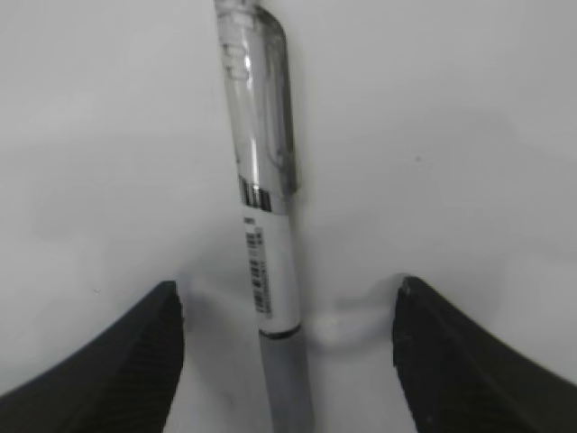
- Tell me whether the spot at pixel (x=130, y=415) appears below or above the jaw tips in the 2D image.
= below
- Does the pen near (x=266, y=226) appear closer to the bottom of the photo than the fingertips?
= no
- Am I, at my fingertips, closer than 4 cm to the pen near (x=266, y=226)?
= yes
